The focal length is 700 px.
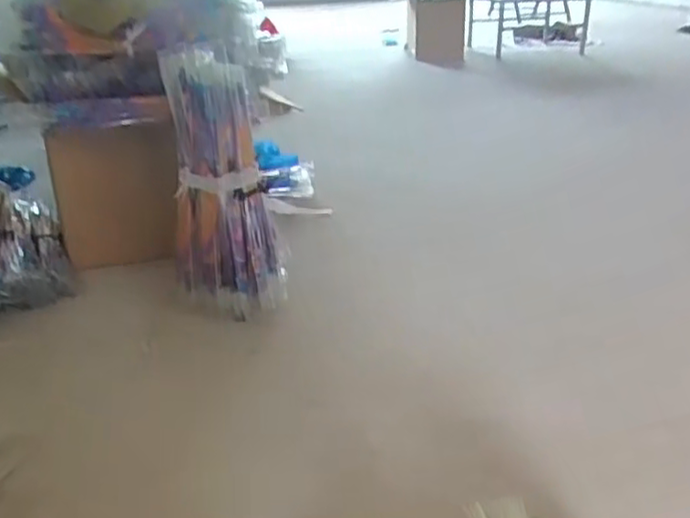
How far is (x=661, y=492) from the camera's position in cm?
137.7

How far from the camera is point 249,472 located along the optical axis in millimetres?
1361

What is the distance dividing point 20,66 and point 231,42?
20.76 inches

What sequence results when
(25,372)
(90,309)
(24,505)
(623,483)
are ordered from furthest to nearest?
(90,309) > (25,372) > (623,483) > (24,505)

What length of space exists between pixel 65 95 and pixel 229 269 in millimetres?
641

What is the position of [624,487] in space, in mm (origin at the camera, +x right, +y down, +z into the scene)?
(565, 461, 1413)

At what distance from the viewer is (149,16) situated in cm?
177.6

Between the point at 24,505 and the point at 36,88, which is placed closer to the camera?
the point at 24,505

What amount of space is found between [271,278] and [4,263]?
27.24 inches

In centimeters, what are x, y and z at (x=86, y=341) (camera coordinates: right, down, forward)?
(-63.2, 20.1, 170.6)

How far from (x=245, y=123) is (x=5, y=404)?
86.0 cm

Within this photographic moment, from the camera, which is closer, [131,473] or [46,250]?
[131,473]

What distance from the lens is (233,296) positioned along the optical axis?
1.800 m

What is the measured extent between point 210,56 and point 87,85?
42.3cm

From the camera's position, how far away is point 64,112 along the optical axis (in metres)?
1.824

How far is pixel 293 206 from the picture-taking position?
2.383 meters

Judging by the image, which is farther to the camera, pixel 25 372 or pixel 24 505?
pixel 25 372

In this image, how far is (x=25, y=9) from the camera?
1791 mm

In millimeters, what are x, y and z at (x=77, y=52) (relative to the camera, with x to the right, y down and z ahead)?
(-707, -545, 1845)

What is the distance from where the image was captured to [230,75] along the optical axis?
1632 millimetres

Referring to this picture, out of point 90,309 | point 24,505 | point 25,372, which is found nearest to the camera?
point 24,505

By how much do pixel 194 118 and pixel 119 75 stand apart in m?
0.353

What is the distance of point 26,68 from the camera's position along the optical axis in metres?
1.746
